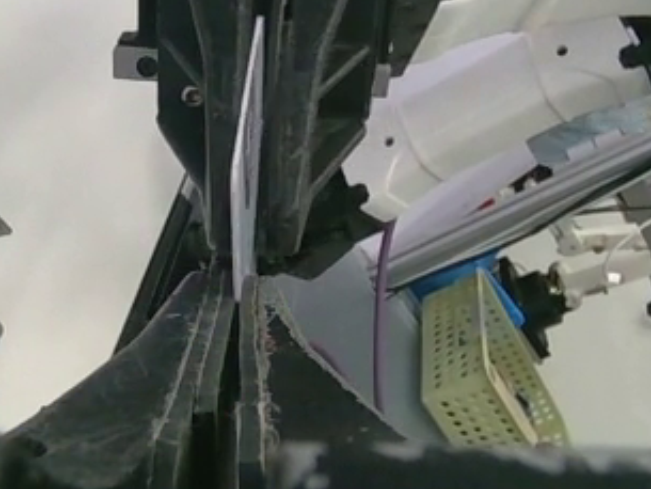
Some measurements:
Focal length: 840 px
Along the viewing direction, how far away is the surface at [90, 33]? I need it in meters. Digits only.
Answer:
0.640
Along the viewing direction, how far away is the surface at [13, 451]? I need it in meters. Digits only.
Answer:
0.035
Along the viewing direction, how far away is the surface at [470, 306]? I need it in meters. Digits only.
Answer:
0.985
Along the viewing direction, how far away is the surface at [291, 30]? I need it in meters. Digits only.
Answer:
0.178
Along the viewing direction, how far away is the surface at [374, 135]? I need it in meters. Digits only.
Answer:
0.555
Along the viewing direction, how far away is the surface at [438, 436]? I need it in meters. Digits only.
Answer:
0.931
